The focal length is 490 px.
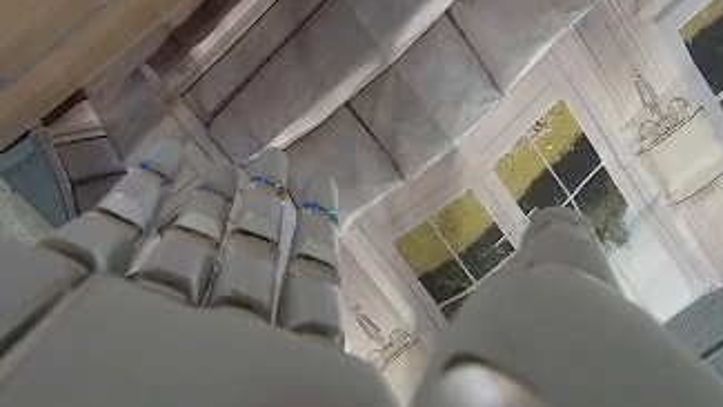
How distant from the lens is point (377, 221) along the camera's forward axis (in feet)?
2.595

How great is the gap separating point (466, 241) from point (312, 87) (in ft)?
1.037

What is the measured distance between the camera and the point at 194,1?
2.174 feet

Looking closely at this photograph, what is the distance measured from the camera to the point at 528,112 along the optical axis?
0.757m

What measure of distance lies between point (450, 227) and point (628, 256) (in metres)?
0.304

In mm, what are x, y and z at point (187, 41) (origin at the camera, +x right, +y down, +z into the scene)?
(-252, -217, 683)

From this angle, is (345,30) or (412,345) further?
(412,345)

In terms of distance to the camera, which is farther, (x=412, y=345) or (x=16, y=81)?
(x=412, y=345)

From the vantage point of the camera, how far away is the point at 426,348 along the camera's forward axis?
0.859 meters

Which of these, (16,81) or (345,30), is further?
(345,30)

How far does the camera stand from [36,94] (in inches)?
20.52

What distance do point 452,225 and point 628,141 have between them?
304 millimetres

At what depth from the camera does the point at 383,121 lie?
0.733m

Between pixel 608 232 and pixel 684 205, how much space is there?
136mm

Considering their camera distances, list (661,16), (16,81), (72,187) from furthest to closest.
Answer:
(661,16), (72,187), (16,81)

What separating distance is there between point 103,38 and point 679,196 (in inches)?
34.37

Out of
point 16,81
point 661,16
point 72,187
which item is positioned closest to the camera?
point 16,81

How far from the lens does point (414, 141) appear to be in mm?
736

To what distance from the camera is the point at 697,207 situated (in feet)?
2.813

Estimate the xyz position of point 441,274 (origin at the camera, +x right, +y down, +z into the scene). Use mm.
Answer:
(122, 103, 798)

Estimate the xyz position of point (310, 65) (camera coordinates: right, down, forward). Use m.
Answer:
(-0.077, -0.186, 0.711)

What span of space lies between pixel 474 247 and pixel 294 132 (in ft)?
1.048

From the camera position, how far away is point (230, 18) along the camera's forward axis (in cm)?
68.7
